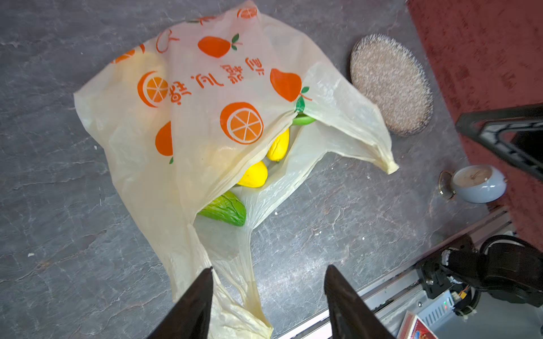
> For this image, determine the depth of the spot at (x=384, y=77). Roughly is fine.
Looks like 506 mm.
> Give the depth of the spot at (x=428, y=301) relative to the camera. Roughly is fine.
Looks like 402 mm.
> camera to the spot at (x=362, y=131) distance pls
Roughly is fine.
I'd estimate 294 mm.
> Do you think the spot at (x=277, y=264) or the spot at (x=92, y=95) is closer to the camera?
I'd say the spot at (x=92, y=95).
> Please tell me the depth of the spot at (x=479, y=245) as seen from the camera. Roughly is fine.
Estimated at 493 mm.
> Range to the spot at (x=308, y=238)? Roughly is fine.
Somewhere near 355 mm.
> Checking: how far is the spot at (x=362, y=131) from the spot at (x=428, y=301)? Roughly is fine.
Best guess: 388 mm.
